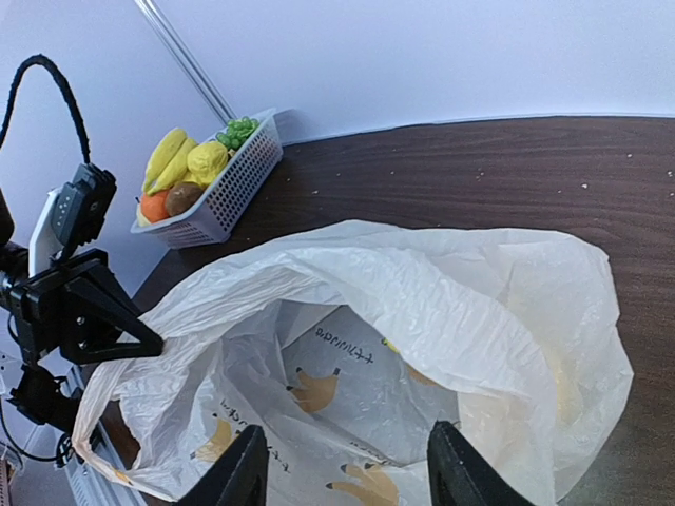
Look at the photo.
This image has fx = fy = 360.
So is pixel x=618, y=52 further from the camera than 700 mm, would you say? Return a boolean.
False

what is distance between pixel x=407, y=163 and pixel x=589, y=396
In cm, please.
41.9

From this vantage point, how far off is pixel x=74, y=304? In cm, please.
19.4

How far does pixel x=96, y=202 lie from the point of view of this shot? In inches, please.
7.5

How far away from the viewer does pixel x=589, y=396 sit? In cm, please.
17.7

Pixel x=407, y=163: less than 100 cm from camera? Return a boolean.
True

